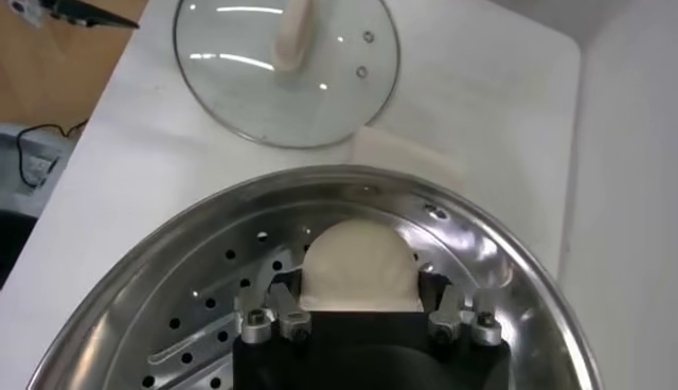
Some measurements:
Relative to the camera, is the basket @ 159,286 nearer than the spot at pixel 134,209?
Yes
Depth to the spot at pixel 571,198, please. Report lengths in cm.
47.5
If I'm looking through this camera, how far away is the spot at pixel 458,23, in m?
0.497
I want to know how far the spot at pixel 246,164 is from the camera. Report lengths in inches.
15.6
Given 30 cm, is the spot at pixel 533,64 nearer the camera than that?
No
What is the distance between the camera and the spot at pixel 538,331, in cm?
23.9
